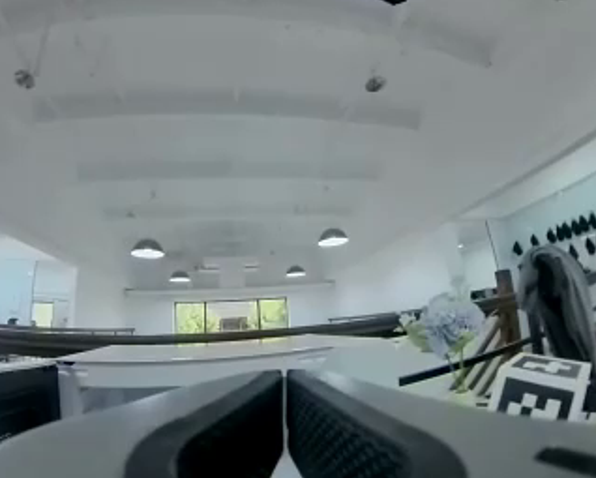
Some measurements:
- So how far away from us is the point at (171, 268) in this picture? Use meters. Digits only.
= 6.42
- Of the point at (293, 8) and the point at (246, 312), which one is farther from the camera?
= point at (246, 312)
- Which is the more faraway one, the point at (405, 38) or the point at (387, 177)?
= point at (387, 177)
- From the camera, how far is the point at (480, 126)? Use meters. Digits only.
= 3.29
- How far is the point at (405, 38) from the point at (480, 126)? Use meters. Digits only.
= 1.66
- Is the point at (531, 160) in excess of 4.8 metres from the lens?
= no
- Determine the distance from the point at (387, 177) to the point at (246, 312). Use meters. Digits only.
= 4.43
